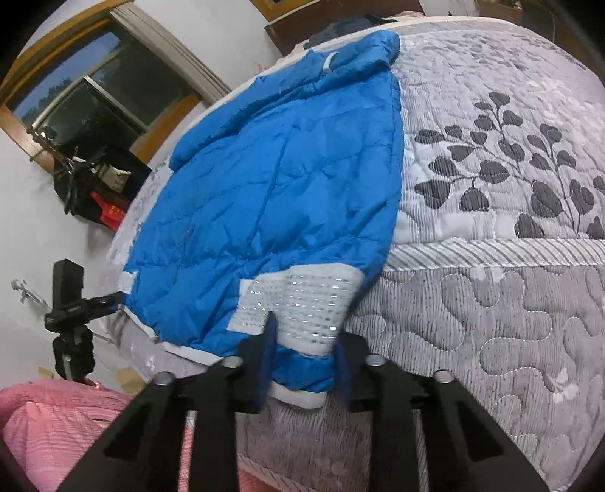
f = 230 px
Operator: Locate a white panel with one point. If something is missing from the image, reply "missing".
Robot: (303, 303)
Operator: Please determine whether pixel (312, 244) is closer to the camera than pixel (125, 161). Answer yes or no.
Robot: Yes
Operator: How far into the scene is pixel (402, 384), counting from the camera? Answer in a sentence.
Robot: The range from the camera to pixel (402, 384) is 6.4 centimeters.
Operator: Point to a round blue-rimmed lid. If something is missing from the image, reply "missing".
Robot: missing
